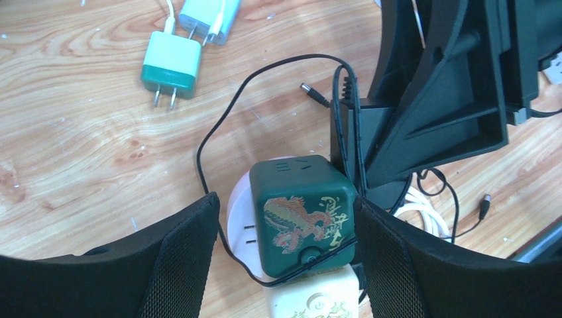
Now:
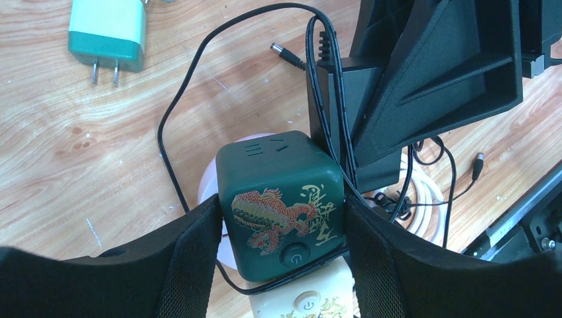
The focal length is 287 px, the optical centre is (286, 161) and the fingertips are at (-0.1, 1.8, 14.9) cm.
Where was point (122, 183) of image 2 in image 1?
[165, 190]
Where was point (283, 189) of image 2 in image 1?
[306, 198]
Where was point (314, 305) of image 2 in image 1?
[324, 305]
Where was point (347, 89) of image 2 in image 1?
[363, 123]
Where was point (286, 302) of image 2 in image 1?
[300, 300]
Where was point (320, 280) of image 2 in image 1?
[330, 284]
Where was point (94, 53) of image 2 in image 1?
[159, 82]
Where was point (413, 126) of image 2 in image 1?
[417, 157]
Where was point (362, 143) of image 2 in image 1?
[373, 168]
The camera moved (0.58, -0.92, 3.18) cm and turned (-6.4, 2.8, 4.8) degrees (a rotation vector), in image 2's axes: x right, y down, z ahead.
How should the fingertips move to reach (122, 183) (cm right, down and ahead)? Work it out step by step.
In image 1: (165, 190)
Lens distortion: small
Without the rotation = (165, 190) rotated by (6.4, -2.8, -4.8) degrees = (151, 169)
Shift in x = 151 - 122 = 29 px
Pixels from centre = 151 - 286 = -135 px
Depth = (focal length * move right - pixels from centre * move ahead) / shift = (287 * 0.58 - (-135) * 3.18) / 29 = (166.46 - (-429.3)) / 29 = 595.76 / 29 = 20.5 cm
Right of the camera = (x - centre x) * depth / focal length = (122 - 286) * 20.5 / 287 = -11.7 cm
Down from the camera = (y - centre y) * depth / focal length = (183 - 161) * 20.5 / 287 = 1.6 cm
From the fingertips = (right, down, depth) - fingertips = (-11.7, 1.6, 20.5) - (-0.1, 1.8, 14.9) = (-11.6, -0.2, 5.6) cm
Would closing now pinch that exact spot? no
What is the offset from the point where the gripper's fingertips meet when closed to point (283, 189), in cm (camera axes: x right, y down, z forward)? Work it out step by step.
In image 1: (306, 198)
Lens distortion: small
Without the rotation = (306, 198) rotated by (6.4, -2.8, -4.8) degrees = (294, 165)
Shift in y = 165 - 189 = -24 px
Pixels from centre = 165 - 161 = 4 px
Depth = (focal length * move down - pixels from centre * move ahead) / shift = (287 * (-0.92) - 4 * 3.18) / (-24) = (-264.04 - 12.72) / (-24) = -276.76 / (-24) = 11.5 cm
Right of the camera = (x - centre x) * depth / focal length = (283 - 286) * 11.5 / 287 = -0.1 cm
Down from the camera = (y - centre y) * depth / focal length = (189 - 161) * 11.5 / 287 = 1.1 cm
From the fingertips = (right, down, depth) - fingertips = (-0.1, 1.1, 11.5) - (-0.1, 1.8, 14.9) = (0.0, -0.7, -3.4) cm
Would closing now pinch that exact spot? no
